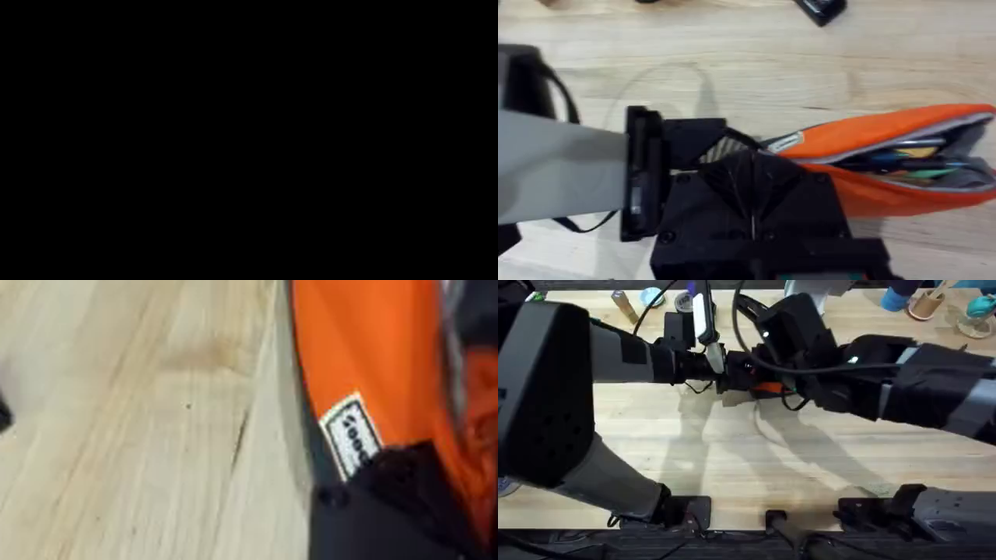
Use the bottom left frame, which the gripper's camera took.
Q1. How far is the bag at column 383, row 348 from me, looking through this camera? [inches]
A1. approximately 7.5 inches

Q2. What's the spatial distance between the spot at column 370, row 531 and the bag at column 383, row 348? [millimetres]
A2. approximately 66 millimetres

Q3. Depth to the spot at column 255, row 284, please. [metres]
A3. approximately 0.330 metres

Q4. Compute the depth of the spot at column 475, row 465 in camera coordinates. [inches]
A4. approximately 6.6 inches

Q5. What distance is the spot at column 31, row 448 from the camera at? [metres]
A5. approximately 0.294 metres

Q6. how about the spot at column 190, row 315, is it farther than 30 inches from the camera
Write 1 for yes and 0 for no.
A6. 0

